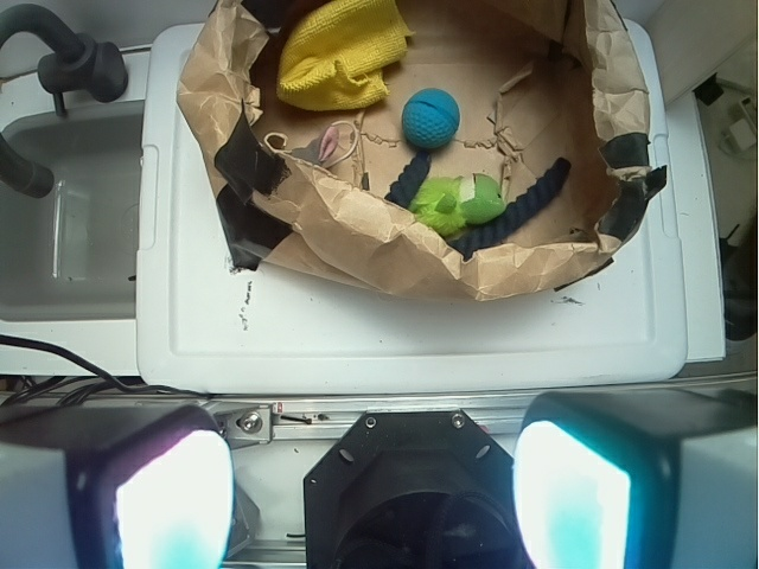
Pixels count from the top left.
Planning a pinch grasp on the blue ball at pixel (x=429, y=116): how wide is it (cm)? 4.0cm.
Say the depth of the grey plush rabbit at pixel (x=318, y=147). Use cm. 28.5cm.
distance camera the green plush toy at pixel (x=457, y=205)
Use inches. 10.3in.
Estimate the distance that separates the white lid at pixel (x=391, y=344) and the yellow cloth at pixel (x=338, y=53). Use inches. 8.5in.
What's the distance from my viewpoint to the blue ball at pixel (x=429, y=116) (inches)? 10.4in.
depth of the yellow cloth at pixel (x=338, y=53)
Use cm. 27.9cm.
